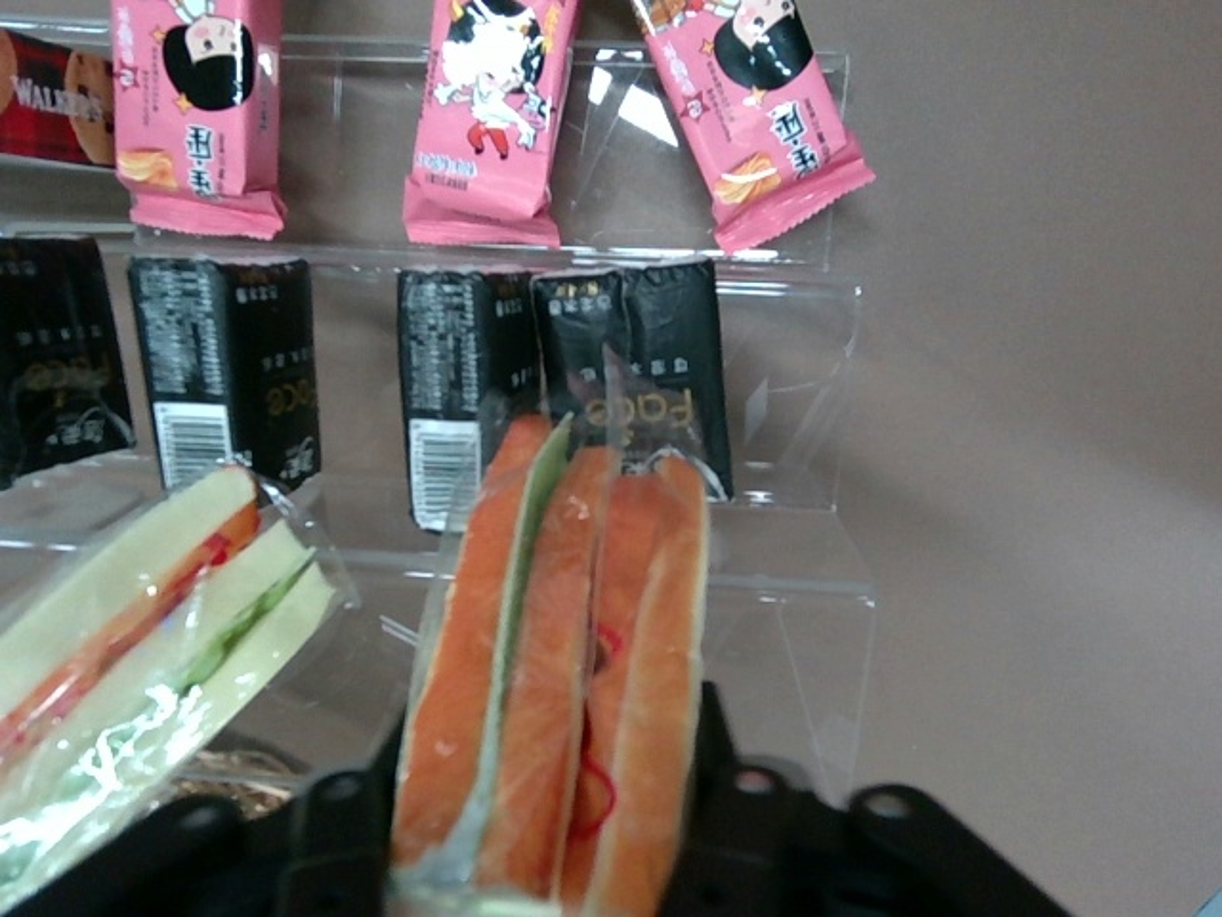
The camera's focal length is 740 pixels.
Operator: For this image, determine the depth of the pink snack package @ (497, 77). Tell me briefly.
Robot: The camera is separated from the pink snack package @ (497, 77) by 246 mm.
